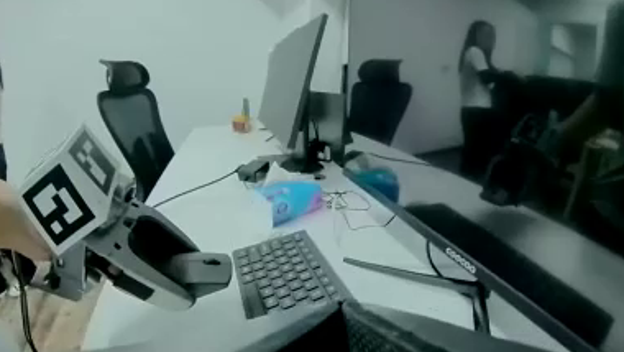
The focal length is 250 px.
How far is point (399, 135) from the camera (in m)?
0.330
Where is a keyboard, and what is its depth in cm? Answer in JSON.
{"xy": [283, 275], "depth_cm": 33.9}
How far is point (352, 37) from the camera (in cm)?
40.0
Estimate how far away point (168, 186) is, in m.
0.607
